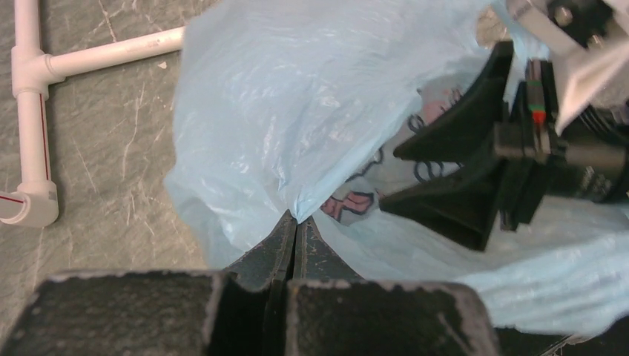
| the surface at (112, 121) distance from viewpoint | 40 cm. |
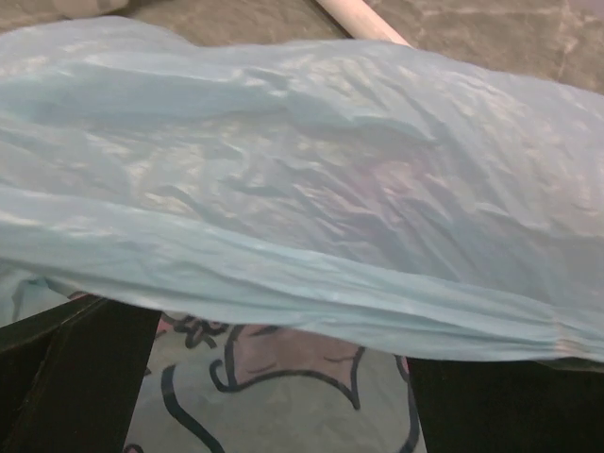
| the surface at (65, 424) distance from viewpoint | 9 cm. |
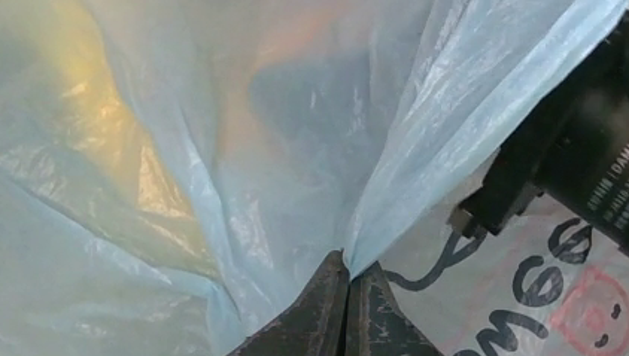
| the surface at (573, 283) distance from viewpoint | 30 cm. |
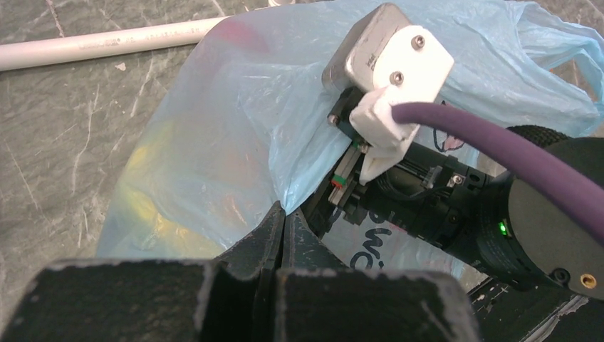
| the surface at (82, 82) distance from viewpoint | 36 cm. |
